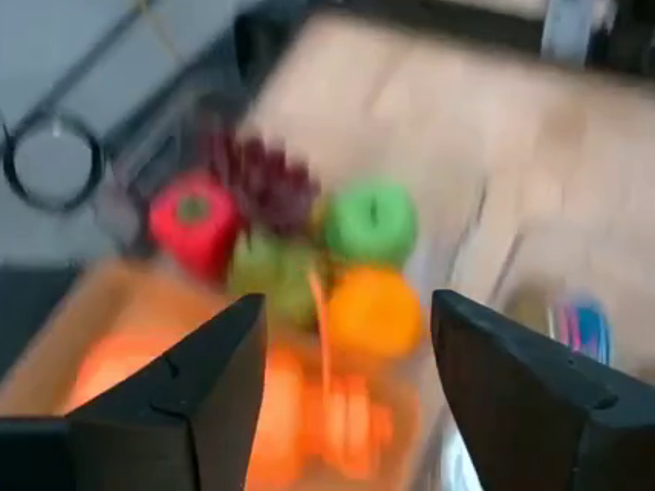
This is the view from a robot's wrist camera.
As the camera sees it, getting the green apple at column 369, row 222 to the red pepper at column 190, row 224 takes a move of 13.1 centimeters left, 0.1 centimeters down and 0.7 centimeters back.
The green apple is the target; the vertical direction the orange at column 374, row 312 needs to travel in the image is up.
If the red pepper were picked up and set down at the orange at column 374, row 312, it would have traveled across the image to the right.
